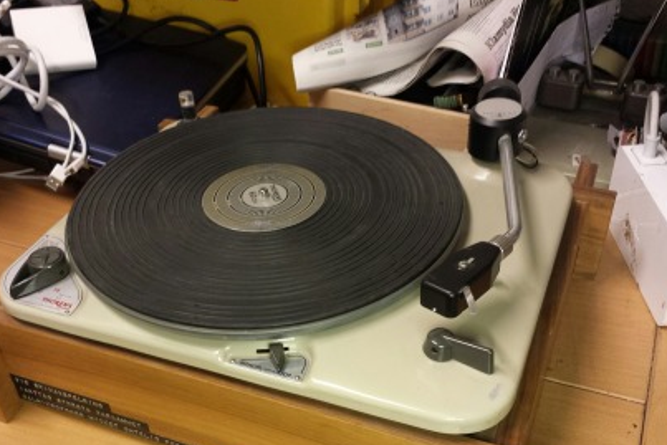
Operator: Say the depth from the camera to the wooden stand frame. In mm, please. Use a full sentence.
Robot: The wooden stand frame is at a depth of 817 mm.
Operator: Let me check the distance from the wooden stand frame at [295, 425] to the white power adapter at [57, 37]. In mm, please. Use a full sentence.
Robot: The estimated distance from the white power adapter at [57, 37] to the wooden stand frame at [295, 425] is 544 mm.
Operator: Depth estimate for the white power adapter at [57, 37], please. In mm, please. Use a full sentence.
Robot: The white power adapter at [57, 37] is at a depth of 1188 mm.
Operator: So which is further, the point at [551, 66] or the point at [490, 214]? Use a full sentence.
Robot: Between the point at [490, 214] and the point at [551, 66], the one that lies farther from the camera is the point at [551, 66].
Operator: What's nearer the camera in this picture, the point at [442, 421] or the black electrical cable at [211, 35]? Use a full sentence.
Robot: Comparing the point at [442, 421] and the black electrical cable at [211, 35], the smaller distance from the camera belongs to the point at [442, 421].
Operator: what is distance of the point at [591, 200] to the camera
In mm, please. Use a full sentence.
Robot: The z-distance from the camera to the point at [591, 200] is 944 mm.
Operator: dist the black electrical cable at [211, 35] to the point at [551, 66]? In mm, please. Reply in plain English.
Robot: Straight-line distance, the black electrical cable at [211, 35] to the point at [551, 66]: 321 mm.
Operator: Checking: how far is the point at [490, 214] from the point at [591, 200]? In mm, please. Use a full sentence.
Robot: Measured point to point, the point at [490, 214] and the point at [591, 200] are 100 mm apart.
